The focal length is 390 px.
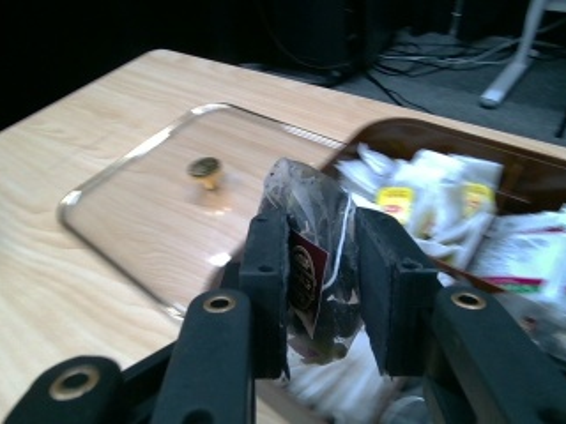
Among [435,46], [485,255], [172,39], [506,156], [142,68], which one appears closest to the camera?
[485,255]

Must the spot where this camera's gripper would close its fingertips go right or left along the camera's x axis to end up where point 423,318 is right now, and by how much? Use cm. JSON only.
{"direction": "right", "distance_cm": 1.7}

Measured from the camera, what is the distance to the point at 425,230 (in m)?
0.273

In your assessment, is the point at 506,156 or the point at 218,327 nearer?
the point at 218,327

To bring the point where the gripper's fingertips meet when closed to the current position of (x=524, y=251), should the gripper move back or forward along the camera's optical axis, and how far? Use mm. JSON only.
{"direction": "forward", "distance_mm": 146}

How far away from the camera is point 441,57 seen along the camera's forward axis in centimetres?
179.2

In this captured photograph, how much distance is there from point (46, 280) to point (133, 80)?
37.7cm

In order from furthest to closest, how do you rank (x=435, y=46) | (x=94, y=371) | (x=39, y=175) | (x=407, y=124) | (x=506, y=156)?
(x=435, y=46) > (x=39, y=175) > (x=407, y=124) > (x=506, y=156) > (x=94, y=371)

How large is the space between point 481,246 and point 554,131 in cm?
135.3

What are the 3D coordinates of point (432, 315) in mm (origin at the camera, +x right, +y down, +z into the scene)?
(28, 19, 71)

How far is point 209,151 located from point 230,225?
0.126 m

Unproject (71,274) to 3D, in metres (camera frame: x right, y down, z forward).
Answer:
(-0.190, 0.056, 0.346)

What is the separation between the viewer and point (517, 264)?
9.97 inches

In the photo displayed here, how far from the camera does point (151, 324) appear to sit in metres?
0.300

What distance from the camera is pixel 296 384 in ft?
0.680

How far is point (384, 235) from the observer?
8.5cm

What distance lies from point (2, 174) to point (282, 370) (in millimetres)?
530

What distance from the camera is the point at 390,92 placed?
5.357ft

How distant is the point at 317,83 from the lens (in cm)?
168.1

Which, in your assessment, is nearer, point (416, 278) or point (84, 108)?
point (416, 278)

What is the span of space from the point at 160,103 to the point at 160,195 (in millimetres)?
199

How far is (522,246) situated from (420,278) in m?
0.237

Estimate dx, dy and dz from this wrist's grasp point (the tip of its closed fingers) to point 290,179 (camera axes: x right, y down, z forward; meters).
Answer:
(-0.008, -0.016, 0.000)

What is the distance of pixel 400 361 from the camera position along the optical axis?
0.078 metres

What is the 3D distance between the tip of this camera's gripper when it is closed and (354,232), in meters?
0.018

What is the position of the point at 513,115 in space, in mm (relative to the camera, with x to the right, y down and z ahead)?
(860, -359, 1412)

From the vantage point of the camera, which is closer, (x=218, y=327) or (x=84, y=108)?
(x=218, y=327)
